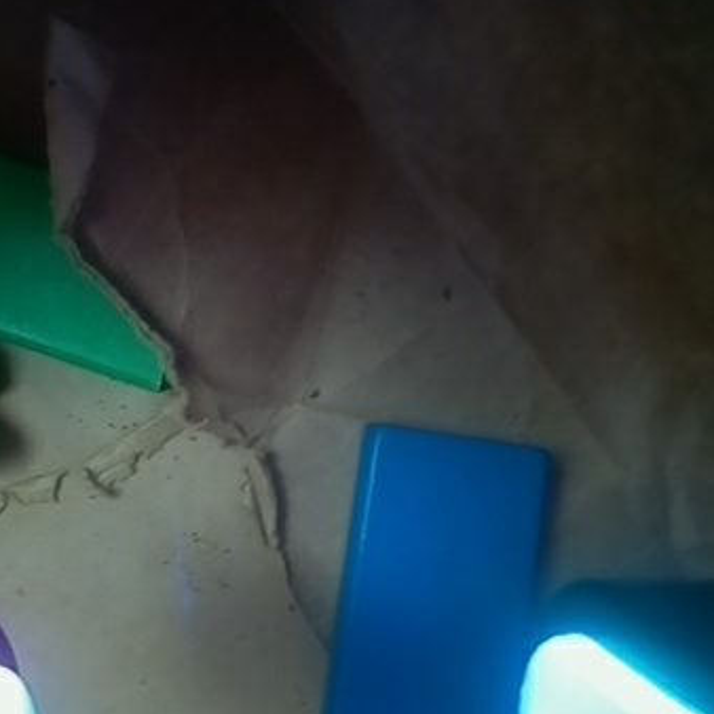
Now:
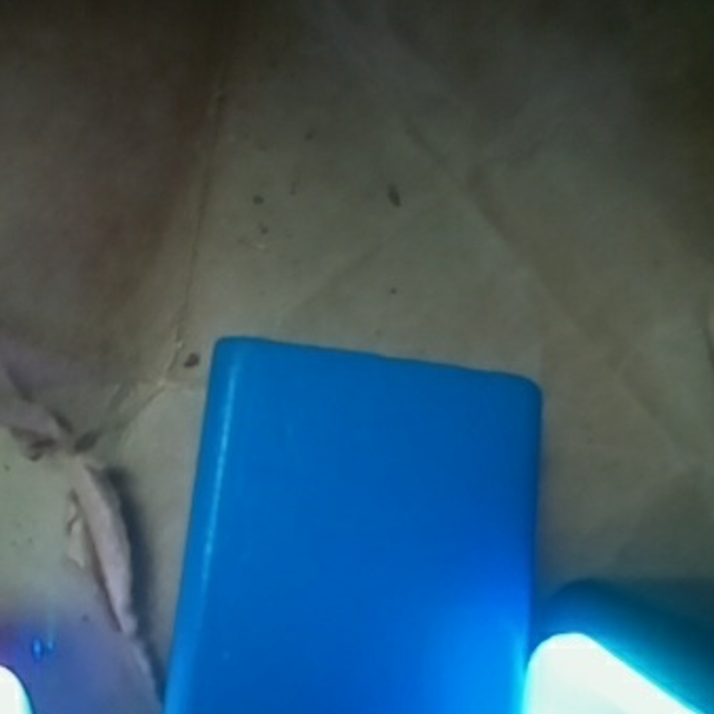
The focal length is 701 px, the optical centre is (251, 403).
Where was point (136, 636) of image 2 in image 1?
[277, 548]
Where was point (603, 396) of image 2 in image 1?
[569, 427]
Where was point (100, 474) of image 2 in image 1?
[262, 459]
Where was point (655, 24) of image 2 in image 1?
[617, 211]
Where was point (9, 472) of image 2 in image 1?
[209, 452]
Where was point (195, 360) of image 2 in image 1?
[317, 394]
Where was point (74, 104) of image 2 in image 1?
[256, 253]
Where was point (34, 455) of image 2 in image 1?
[225, 445]
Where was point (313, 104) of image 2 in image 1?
[400, 231]
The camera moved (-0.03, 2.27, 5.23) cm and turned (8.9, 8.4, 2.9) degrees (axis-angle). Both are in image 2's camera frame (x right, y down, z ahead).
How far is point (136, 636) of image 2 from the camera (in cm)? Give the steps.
Same point in image 1: (277, 548)
Lens distortion: small
Corrected for the turn = (277, 548) rotated by (-8.9, -8.4, -2.9) degrees = (183, 668)
Shift in x = 183 - 136 = 47 px
Pixels from centre = 183 - 251 = -68 px
Depth = (focal length * move right - pixels from centre * move ahead) / shift = (701 * (-0.03) - (-68) * 5.23) / 47 = (-21.03 - (-355.64)) / 47 = 334.61 / 47 = 7.1 cm
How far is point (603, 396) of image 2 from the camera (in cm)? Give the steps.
Same point in image 1: (569, 427)
Lens distortion: small
Corrected for the turn = (569, 427) rotated by (-8.9, -8.4, -2.9) degrees = (459, 520)
Shift in x = 459 - 603 = -144 px
Pixels from centre = 459 - 251 = 208 px
Depth = (focal length * move right - pixels from centre * move ahead) / shift = (701 * (-0.03) - 208 * 5.23) / (-144) = (-21.03 - 1087.84) / (-144) = -1108.87 / (-144) = 7.7 cm
